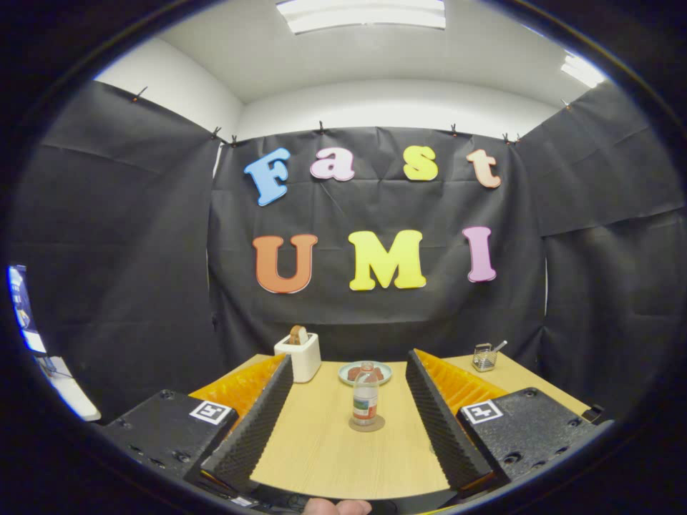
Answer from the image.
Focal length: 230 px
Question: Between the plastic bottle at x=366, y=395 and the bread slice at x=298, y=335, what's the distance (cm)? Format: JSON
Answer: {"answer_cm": 41.1}

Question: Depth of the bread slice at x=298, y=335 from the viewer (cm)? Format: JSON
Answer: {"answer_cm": 81.0}

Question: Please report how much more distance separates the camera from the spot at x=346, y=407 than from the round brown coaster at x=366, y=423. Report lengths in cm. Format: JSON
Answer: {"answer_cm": 10.1}

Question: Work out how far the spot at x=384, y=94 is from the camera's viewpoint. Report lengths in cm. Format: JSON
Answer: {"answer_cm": 148.7}

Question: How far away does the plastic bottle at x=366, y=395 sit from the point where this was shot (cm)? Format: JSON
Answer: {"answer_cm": 46.5}

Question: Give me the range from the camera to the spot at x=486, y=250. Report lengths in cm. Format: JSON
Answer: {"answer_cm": 103.4}

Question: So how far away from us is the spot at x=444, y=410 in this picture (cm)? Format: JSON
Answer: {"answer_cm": 7.3}

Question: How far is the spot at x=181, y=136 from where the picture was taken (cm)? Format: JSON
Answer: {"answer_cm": 87.5}

